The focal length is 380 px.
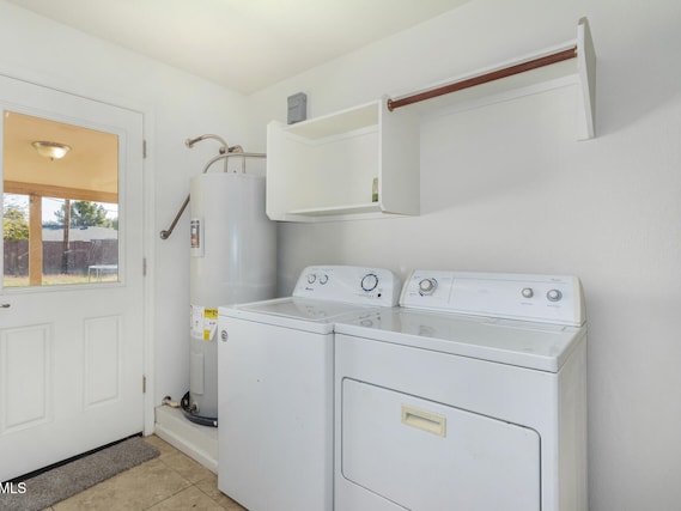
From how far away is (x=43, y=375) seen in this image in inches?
74.3

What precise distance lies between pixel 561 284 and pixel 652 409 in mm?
546

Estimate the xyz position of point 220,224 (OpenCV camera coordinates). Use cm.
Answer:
(-71, -18, 221)

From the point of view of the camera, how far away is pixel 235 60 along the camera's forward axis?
2343mm

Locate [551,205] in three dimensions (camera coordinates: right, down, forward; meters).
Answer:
(0.87, -0.21, 1.61)

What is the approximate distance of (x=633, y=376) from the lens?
145 cm

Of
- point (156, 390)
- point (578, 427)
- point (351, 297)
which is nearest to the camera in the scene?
point (578, 427)

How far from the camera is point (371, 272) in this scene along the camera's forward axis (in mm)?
1955

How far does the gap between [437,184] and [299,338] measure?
3.41 feet

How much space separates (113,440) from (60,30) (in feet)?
7.47

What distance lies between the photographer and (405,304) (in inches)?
69.9

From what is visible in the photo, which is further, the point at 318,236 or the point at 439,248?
the point at 318,236

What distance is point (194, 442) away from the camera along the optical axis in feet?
6.87

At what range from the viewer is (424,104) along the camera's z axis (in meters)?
1.85

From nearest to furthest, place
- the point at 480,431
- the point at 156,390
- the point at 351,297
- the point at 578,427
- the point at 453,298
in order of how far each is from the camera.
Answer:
the point at 480,431 < the point at 578,427 < the point at 453,298 < the point at 351,297 < the point at 156,390

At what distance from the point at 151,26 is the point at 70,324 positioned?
1.65m

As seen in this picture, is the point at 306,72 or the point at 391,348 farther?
the point at 306,72

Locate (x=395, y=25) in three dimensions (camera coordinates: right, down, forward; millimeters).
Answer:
(285, -1204, 2009)

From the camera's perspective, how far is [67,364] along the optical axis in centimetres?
197

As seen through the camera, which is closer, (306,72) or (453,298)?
(453,298)

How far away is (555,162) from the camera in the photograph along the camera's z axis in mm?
1602

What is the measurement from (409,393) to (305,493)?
63cm

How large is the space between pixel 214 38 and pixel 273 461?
7.11 feet
